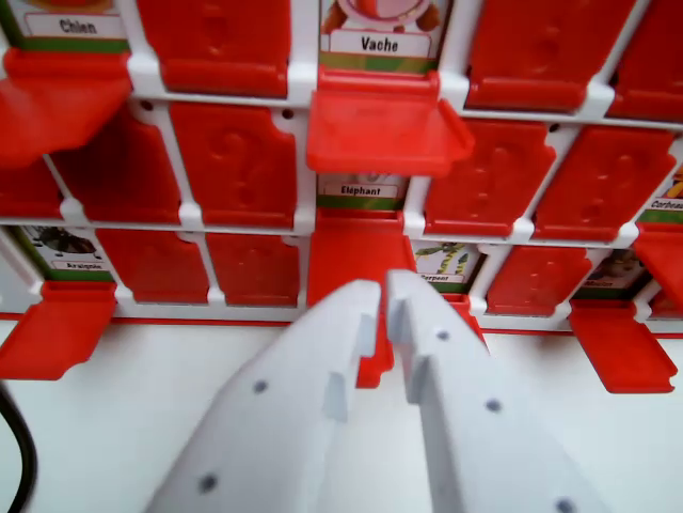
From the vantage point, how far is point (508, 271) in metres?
0.124

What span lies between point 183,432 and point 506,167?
0.155m

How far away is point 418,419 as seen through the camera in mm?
156

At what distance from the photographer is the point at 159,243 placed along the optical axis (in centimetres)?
11.2

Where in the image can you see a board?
(304, 160)

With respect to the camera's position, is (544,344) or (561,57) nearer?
(561,57)

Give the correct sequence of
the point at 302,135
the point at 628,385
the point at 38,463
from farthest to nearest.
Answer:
the point at 38,463, the point at 628,385, the point at 302,135

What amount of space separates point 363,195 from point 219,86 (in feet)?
0.156

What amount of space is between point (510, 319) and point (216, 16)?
0.133 meters

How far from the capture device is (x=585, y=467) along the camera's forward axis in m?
0.159

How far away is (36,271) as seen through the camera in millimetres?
127

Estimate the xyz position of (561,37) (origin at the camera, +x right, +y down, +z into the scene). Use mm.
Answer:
(41, -40, 71)

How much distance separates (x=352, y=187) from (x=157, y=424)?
0.127 meters

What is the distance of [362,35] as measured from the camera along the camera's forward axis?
0.076 meters

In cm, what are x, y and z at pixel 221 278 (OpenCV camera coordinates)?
(-4.2, 1.1, 12.4)

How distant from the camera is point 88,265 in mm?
130

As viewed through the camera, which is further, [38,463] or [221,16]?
[38,463]

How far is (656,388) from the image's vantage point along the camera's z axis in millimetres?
117
